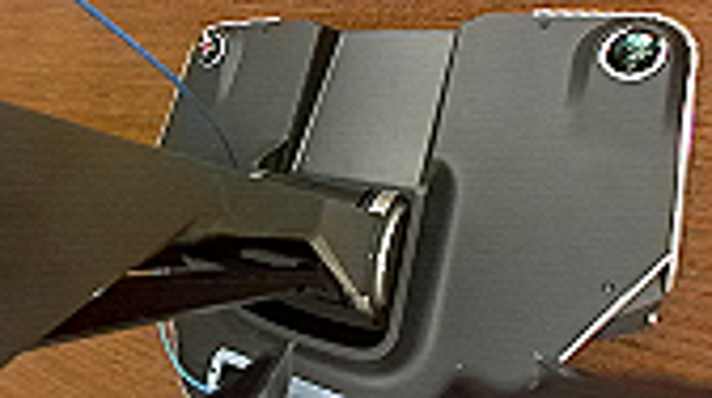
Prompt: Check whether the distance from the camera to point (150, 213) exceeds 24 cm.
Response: no

